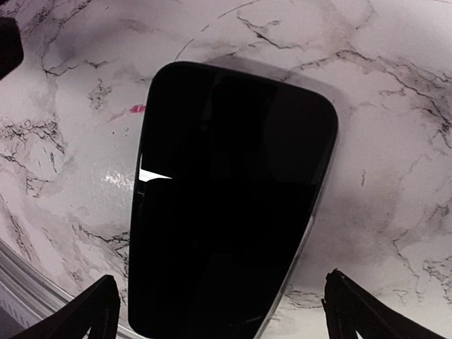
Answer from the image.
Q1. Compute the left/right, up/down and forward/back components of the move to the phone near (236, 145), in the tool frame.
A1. right by 5 millimetres / up by 57 millimetres / forward by 21 millimetres

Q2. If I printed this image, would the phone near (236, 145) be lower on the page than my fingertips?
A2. no

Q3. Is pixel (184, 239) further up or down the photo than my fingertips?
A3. up

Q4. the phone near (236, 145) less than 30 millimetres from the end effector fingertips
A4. no

